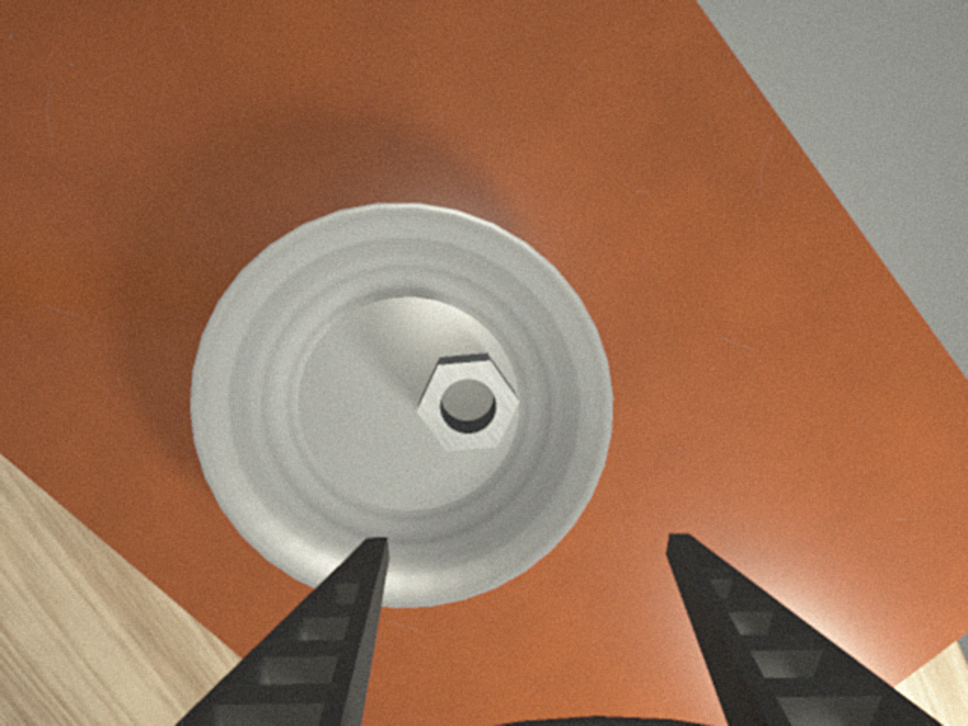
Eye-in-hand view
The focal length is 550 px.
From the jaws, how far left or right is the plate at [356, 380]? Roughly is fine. 7 cm left.
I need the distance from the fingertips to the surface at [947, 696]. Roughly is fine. 34 cm.
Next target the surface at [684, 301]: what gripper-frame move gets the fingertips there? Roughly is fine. 9 cm right, 1 cm up, 15 cm forward.
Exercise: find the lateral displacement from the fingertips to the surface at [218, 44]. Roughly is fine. 12 cm left.
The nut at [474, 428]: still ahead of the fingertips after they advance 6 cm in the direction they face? Yes.
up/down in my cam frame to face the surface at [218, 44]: Up.
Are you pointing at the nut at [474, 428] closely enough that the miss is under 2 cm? No.
